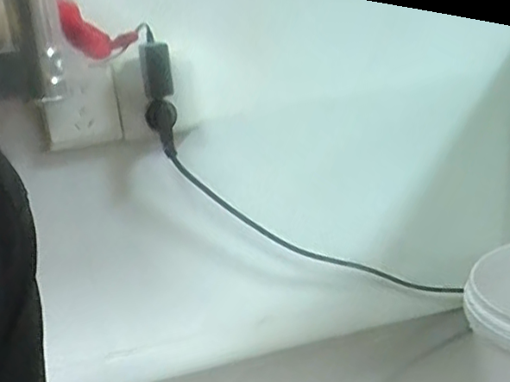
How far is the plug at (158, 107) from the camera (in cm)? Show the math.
Edges: (158, 42), (169, 158)
Actual size ~ 12.7 cm
Size in pixels = sqrt((169 - 158)**2 + (158 - 42)**2) = 117 px
Focal length ~ 620 px
Distance = focal length * actual size / size in pixels = 620 * 12.7 / 117 = 67.3 cm
